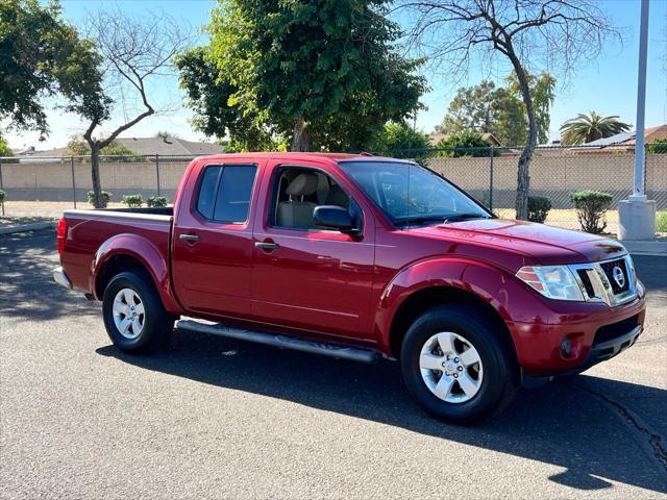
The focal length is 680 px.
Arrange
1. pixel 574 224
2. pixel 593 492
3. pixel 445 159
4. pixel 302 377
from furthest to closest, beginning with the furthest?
pixel 445 159
pixel 574 224
pixel 302 377
pixel 593 492

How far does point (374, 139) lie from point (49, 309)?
1312cm

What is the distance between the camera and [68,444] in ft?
14.4

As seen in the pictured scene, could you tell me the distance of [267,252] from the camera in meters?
5.46

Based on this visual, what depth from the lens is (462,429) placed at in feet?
15.1

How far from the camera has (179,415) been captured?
489 centimetres

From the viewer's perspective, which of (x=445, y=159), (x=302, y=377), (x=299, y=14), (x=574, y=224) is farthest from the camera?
(x=445, y=159)

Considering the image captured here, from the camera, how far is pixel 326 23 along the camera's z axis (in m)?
15.6

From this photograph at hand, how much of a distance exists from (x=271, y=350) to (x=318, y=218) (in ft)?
7.05

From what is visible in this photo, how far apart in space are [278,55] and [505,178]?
20.2m

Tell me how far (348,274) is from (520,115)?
69.9 m

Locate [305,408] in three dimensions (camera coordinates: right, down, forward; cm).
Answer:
(-20, 117, 502)

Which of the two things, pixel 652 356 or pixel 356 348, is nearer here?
pixel 356 348

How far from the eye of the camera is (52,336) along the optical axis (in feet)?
23.5

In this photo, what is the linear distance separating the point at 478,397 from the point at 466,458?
1.67ft

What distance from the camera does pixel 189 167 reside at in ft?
20.8

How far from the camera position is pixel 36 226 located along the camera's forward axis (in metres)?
20.1

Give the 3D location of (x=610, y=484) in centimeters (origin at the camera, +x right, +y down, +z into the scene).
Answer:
(152, 129, 377)

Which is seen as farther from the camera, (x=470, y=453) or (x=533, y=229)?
(x=533, y=229)

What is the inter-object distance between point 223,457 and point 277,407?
93cm

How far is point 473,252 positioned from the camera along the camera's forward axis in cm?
454

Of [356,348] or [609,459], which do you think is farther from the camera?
[356,348]

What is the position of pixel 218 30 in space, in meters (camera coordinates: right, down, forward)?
(-3.11, -5.92, 18.44)
